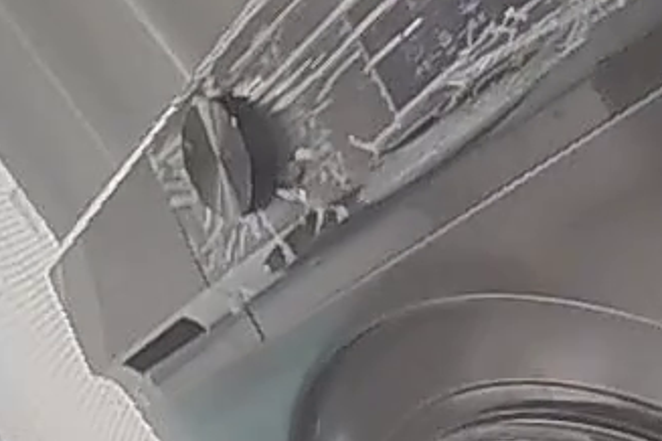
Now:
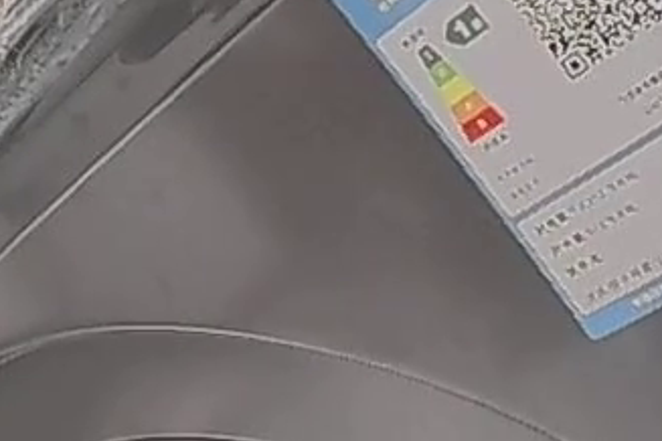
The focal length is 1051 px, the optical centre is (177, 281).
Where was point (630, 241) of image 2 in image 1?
out of view
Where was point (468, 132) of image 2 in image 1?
out of view
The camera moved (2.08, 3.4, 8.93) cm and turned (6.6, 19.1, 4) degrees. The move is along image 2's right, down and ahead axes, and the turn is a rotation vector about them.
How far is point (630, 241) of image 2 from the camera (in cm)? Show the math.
Same point in image 1: out of view, so can't triangulate
Estimated depth ~ 23.1 cm
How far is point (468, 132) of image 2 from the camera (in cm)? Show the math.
Same point in image 1: out of view, so can't triangulate
Estimated depth ~ 23.8 cm
